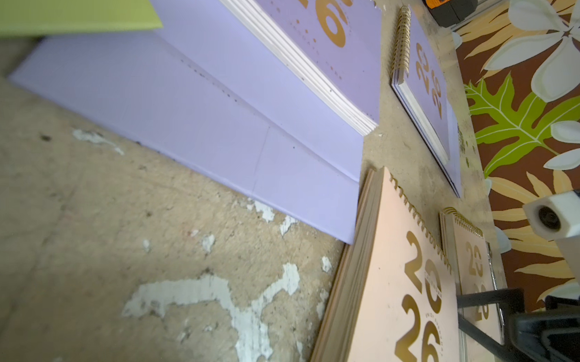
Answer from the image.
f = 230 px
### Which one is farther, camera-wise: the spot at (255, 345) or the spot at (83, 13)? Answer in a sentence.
The spot at (255, 345) is deeper.

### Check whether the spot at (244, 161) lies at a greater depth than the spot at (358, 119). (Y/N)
N

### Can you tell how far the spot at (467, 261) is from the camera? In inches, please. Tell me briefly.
Close to 10.4 in.

